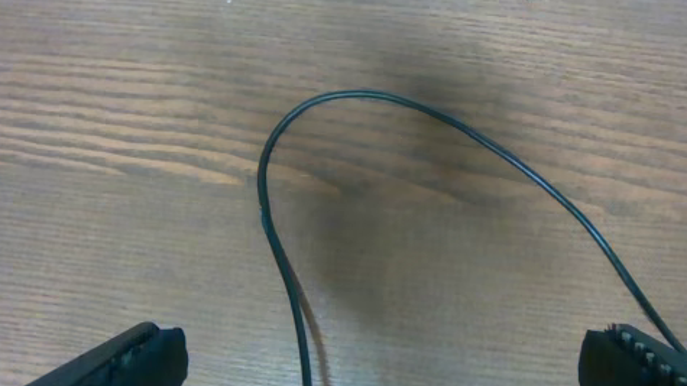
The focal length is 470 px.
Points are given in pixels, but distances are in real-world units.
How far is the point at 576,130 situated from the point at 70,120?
0.328 metres

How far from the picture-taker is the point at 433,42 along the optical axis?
317 mm

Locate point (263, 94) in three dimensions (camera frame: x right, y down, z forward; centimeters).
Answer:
(-5.2, -6.5, 31.5)

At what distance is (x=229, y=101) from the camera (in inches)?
12.42

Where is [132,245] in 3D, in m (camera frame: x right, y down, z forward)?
(-0.124, 0.031, 0.290)

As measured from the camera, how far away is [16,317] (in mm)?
283

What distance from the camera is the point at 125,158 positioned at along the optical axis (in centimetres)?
30.9

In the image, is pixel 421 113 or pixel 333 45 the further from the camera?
pixel 333 45

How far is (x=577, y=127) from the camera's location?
11.33 inches

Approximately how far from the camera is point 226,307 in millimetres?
274

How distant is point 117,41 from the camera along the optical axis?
33.8 cm

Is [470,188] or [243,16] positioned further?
[243,16]

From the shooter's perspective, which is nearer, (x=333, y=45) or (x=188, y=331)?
(x=188, y=331)

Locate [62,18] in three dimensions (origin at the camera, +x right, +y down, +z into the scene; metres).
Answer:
(-0.198, -0.124, 0.349)

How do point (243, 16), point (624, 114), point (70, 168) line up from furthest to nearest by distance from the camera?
point (243, 16)
point (70, 168)
point (624, 114)

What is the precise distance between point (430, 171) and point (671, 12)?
0.213m

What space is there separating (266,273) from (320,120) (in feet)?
0.333

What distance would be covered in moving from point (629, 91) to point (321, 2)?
220mm

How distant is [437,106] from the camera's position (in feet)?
0.989

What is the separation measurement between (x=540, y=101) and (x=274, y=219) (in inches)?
7.31

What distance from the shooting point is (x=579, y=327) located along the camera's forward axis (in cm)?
25.2

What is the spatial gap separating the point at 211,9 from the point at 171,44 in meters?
0.038

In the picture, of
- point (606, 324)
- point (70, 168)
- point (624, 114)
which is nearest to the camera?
point (606, 324)
